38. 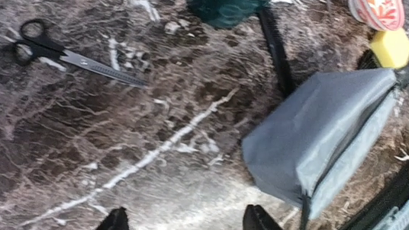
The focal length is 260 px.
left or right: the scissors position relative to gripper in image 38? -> left
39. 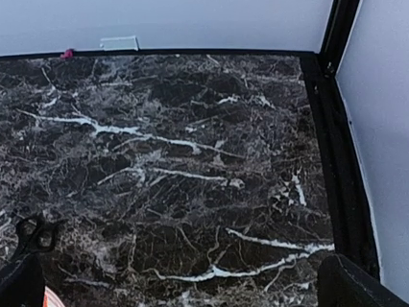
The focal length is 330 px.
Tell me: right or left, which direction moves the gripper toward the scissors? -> left
